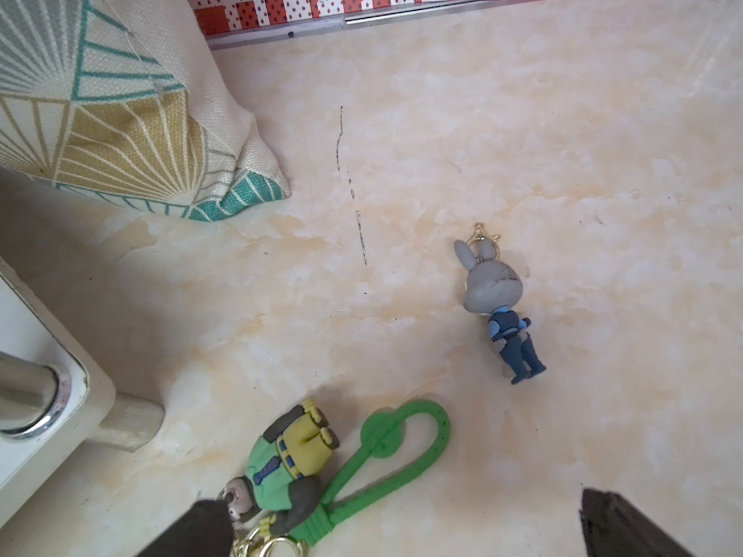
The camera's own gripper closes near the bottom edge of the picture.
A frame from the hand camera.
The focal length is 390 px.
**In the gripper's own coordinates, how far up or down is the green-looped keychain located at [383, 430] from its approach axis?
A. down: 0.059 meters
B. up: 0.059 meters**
A.

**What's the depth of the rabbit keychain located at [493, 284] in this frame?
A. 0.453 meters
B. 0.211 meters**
B.

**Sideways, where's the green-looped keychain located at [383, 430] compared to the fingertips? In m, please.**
left: 0.012 meters

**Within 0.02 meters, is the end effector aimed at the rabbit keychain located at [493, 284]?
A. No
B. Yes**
A.

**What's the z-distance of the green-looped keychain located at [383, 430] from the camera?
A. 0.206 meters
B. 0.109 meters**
A.

